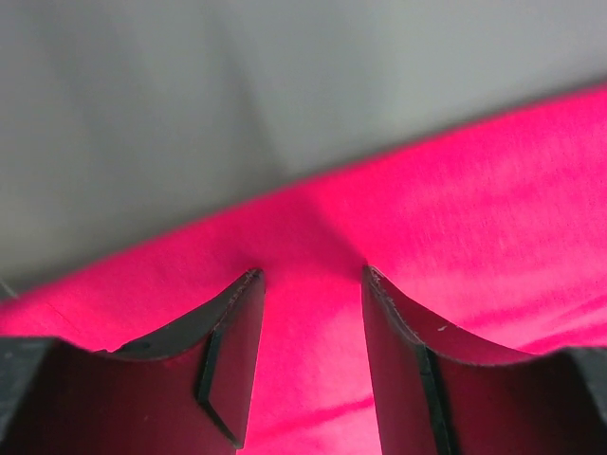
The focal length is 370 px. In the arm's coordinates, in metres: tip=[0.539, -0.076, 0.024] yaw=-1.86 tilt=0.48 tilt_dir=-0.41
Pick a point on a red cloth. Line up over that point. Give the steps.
Red cloth: pixel (481, 218)
Spot straight below the gripper: (310, 275)
Gap right in the picture ≈ 0.066 m
Gap up in the picture ≈ 0.023 m
Picture right, in the arm's axes = (cos(yaw), sin(yaw)) = (cos(-1.86), sin(-1.86)) = (-0.285, -0.958)
Picture up, in the arm's axes = (-sin(yaw), cos(yaw)) = (0.958, -0.285)
Move = gap right × picture right + gap up × picture up = 0.066 × (-0.285, -0.958) + 0.023 × (0.958, -0.285) = (0.003, -0.070) m
New position = tip + move = (0.539, -0.076) + (0.003, -0.070) = (0.542, -0.146) m
Distance to move = √(0.003² + (-0.070)²) = 0.070 m
Lined up already (within 0.02 m)? 0.070 ≥ 0.02, so no
